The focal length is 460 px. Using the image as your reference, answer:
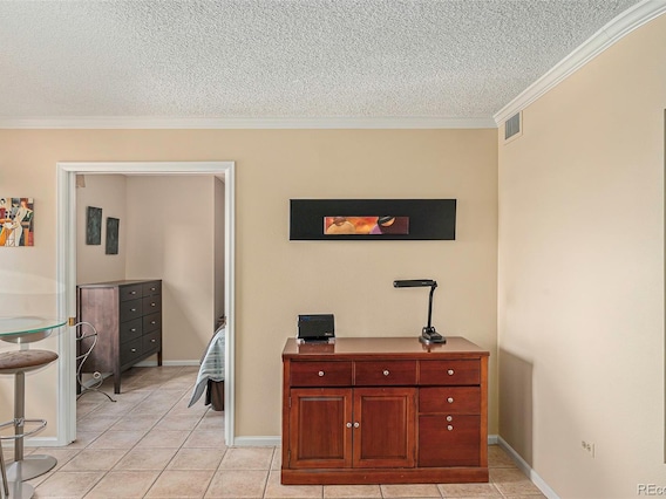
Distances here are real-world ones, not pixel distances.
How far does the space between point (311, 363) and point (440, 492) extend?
113 centimetres

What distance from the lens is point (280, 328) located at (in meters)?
3.64

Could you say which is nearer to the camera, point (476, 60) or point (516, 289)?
point (476, 60)

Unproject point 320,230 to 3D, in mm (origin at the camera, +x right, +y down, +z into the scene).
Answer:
(-95, -150, 3609)

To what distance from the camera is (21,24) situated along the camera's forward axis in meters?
2.09

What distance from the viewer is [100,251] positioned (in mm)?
5549

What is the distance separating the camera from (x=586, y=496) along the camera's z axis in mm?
2418

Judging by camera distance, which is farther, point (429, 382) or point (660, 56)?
point (429, 382)

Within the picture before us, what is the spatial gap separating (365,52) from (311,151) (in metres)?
1.31

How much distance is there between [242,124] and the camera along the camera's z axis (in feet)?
11.9

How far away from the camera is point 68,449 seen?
3558mm

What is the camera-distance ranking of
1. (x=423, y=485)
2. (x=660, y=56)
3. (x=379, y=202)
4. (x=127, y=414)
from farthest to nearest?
(x=127, y=414) → (x=379, y=202) → (x=423, y=485) → (x=660, y=56)

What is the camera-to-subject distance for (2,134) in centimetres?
362

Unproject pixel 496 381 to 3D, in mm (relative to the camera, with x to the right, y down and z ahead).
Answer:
(1290, 1039, 3647)

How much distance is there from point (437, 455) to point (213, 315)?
3.99 meters

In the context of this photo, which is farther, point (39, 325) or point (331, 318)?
point (331, 318)

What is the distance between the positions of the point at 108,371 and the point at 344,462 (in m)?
3.12

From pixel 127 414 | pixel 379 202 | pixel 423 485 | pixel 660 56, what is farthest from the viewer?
pixel 127 414

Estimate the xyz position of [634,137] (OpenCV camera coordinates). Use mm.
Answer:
(1343, -498, 2051)

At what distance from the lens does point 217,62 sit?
8.34 ft

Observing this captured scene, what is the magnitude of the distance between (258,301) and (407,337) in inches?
47.0

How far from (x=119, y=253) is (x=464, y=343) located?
15.2ft

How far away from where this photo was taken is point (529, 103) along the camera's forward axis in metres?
3.06
